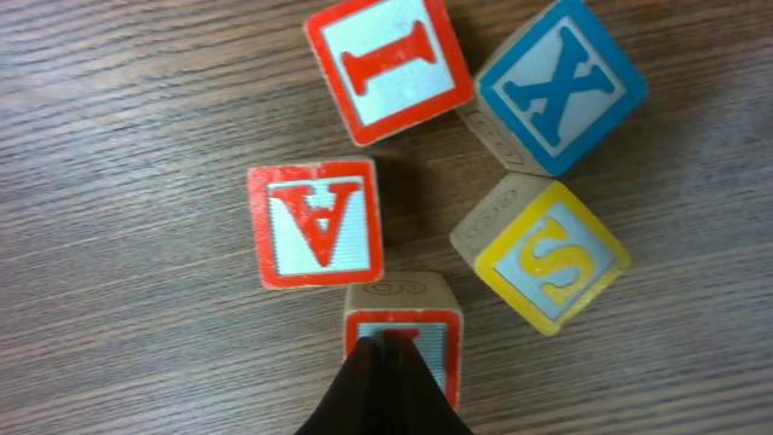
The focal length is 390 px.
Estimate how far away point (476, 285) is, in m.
0.13
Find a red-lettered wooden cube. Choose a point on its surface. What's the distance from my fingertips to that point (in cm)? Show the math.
Where the fingertips would meet: pixel (383, 357), depth ~ 9.5 cm
Red-lettered wooden cube: pixel (384, 46), depth ~ 8.5 cm
Forward = object depth - fingertip depth = 8.5 - 9.5 = -1.0 cm
Right of the fingertips ~ 0.0 cm
Down from the fingertips ~ -7.1 cm
Total distance = sqrt(forward**2 + right**2 + down**2) = sqrt((-1.0)**2 + 0.0**2 + (-7.1)**2) = 7.2 cm
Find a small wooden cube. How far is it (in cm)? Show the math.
Location: (533, 241)
Edge pixels: (496, 291), (582, 205)
Size in pixels = sqrt((582 - 496)**2 + (291 - 205)**2) = 122 px
Actual size ~ 2.9 cm
Distance from the camera = focal length * actual size / size in pixels = 390 * 2.9 / 122 = 9.3 cm
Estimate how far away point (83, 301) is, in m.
0.12
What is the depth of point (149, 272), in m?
0.12
